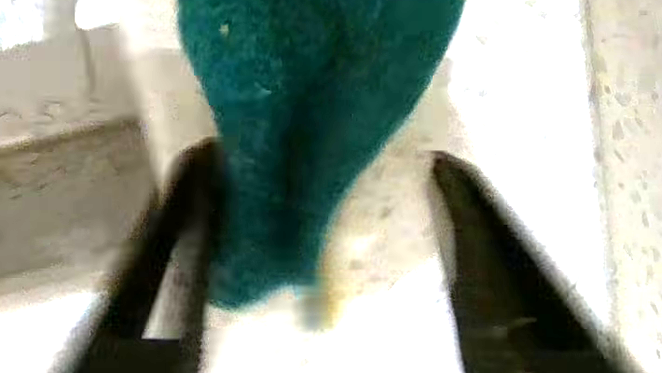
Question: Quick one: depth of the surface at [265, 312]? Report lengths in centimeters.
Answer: 14 cm from the camera.

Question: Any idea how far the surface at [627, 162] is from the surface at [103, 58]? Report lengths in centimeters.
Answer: 12 cm or so.

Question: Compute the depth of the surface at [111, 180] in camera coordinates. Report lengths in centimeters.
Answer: 14 cm from the camera.

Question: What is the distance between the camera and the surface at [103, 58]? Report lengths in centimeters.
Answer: Maybe 13 cm.

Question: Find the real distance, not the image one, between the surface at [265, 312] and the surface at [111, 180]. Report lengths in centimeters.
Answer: Around 5 cm, point to point.

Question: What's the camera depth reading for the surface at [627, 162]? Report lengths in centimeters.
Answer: Around 14 cm.

